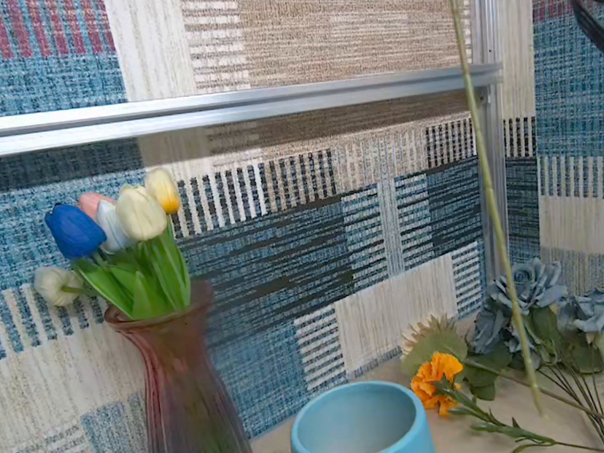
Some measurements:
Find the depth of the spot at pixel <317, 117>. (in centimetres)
68.0
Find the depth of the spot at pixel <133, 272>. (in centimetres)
45.5
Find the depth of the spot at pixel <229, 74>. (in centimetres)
61.0
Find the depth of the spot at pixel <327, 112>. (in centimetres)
68.6
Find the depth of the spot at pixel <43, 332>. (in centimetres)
54.0
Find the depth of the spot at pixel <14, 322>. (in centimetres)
52.6
